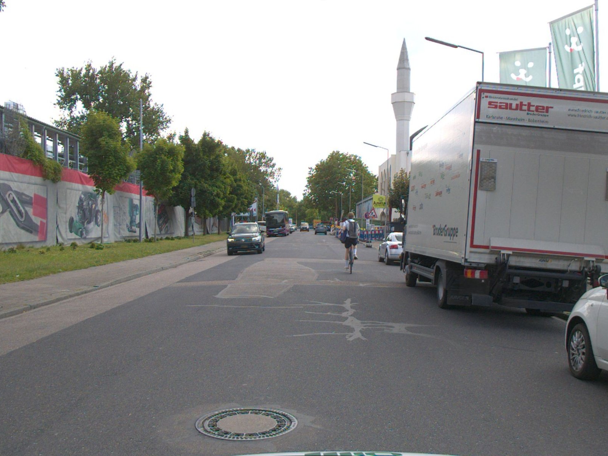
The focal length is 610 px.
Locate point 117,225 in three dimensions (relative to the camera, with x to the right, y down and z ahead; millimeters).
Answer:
(-12458, -165, 41299)

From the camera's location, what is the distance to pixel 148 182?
41.2 metres

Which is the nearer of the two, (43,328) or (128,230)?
(43,328)

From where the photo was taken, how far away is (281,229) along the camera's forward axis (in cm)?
7977

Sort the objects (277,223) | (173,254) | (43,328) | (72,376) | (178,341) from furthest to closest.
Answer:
1. (277,223)
2. (173,254)
3. (43,328)
4. (178,341)
5. (72,376)

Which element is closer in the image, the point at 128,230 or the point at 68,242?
the point at 68,242

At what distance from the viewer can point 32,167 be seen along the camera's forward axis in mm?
29118

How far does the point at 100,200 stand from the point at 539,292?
106 ft

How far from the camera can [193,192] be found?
144ft

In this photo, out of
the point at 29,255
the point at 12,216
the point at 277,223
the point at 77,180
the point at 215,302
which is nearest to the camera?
the point at 215,302

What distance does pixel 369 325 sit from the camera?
9313 mm

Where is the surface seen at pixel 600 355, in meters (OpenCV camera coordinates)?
(3.03, 1.24, 6.19)

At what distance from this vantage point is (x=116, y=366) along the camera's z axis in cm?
658

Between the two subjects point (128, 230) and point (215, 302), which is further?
point (128, 230)

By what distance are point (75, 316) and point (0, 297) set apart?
3.85m

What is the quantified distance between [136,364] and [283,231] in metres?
73.0

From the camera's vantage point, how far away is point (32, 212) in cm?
2905

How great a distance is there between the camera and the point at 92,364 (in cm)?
679

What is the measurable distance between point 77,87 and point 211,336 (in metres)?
78.9

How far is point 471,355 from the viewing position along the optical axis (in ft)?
24.3

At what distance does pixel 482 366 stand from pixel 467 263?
3106 mm

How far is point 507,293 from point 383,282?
252 inches

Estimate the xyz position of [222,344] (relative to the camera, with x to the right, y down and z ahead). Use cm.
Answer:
(-102, 139, 769)
